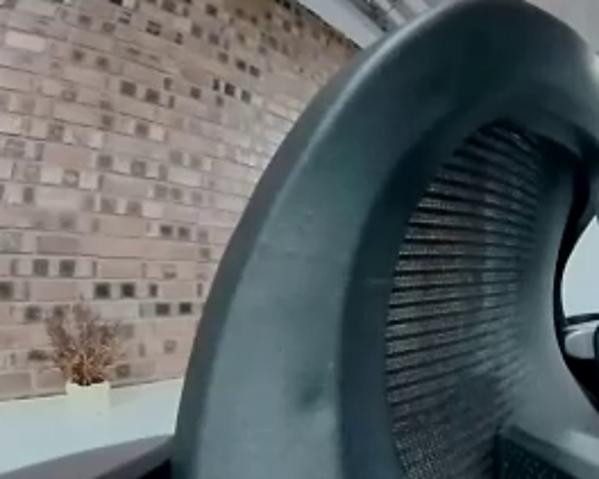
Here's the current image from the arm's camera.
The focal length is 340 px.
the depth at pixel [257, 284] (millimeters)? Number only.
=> 66
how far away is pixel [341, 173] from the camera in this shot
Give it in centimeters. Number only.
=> 7.3
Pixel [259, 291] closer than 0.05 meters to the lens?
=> Nope
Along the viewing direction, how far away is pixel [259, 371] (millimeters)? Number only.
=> 64
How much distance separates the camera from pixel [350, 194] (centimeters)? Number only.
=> 7.3
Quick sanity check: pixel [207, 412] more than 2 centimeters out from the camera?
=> Yep
